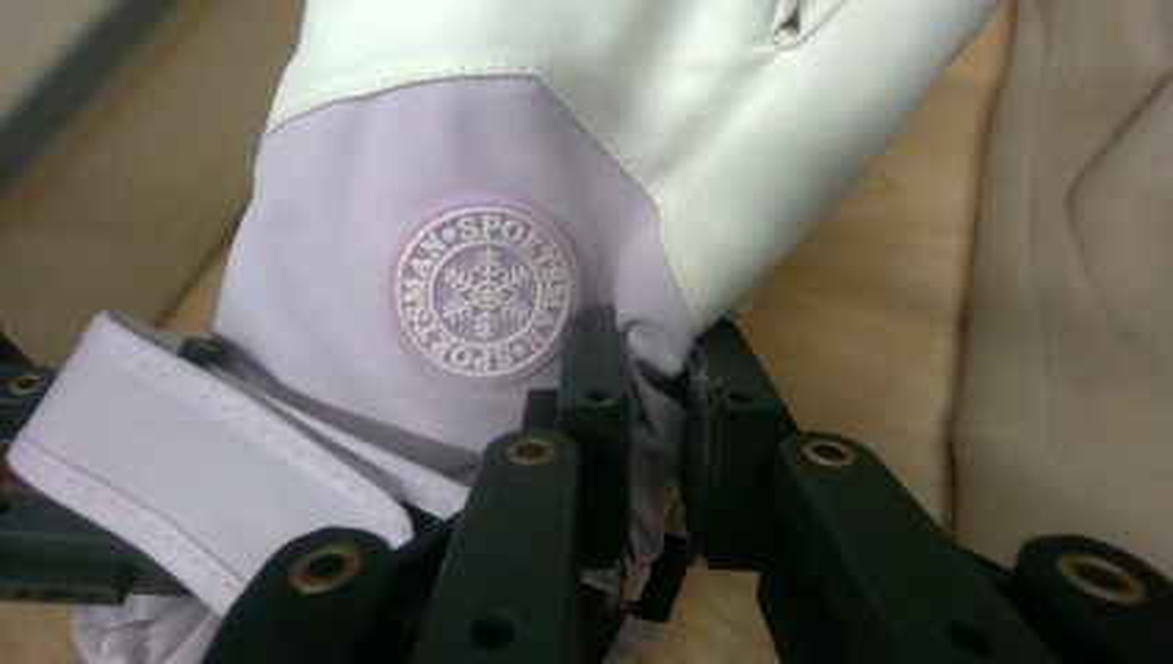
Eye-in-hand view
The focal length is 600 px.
Does the round snowflake badge measure less than 2.3 inches from side to side?
Yes
distance from camera to the round snowflake badge? Roughly is fine. Write numbers in words.
Four inches
